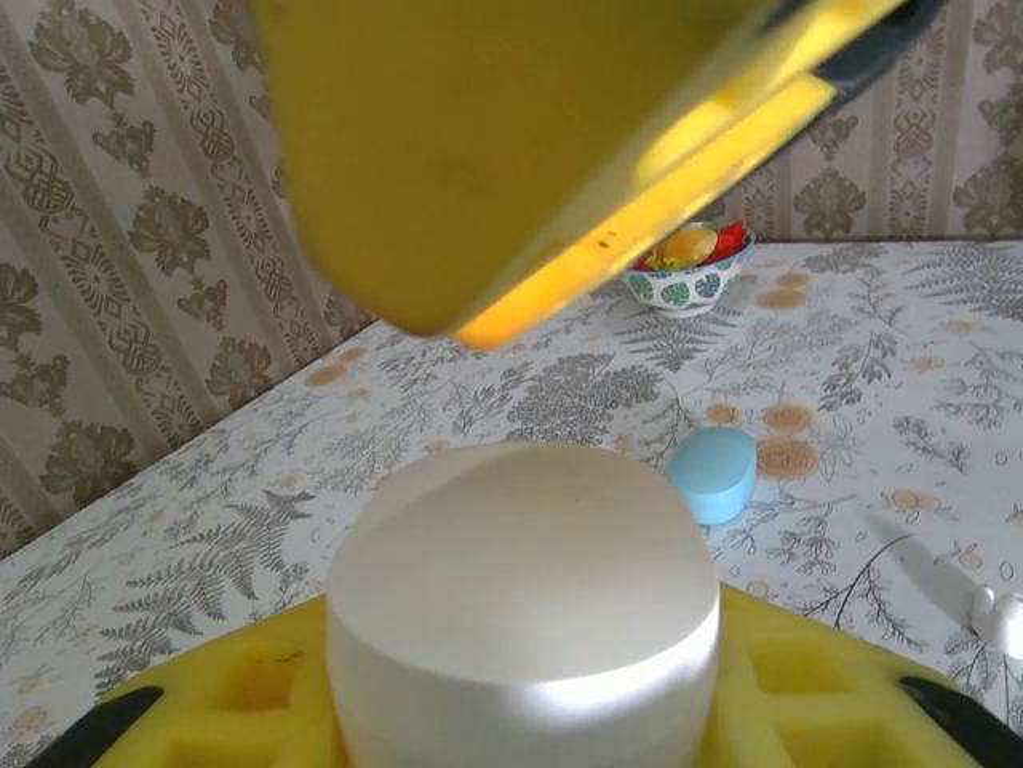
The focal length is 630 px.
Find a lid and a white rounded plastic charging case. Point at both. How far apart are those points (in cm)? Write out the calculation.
Lid: at (502, 564), depth ≈ 6.0 cm
White rounded plastic charging case: at (523, 592), depth ≈ 5.7 cm
Offset across the image ≈ 0.3 cm
Depth offset = 6.0 - 5.7 = 0.3 cm
Total distance = √(offset across the image² + depth offset²) = √(0.3² + 0.3²) = 0.4 cm
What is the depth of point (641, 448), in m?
0.384
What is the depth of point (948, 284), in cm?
48.0
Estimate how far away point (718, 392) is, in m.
0.419
